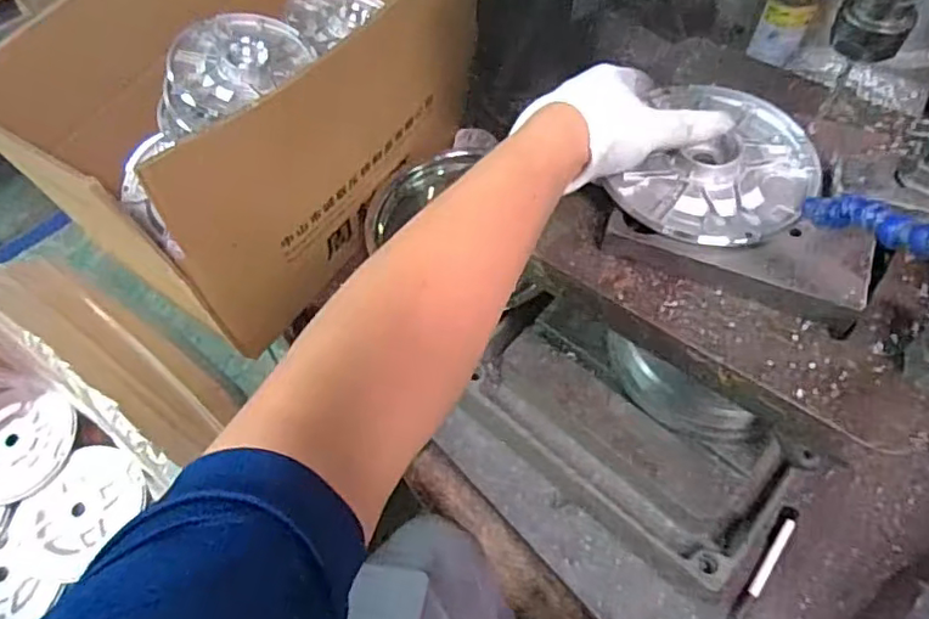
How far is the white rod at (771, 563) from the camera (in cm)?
62.8
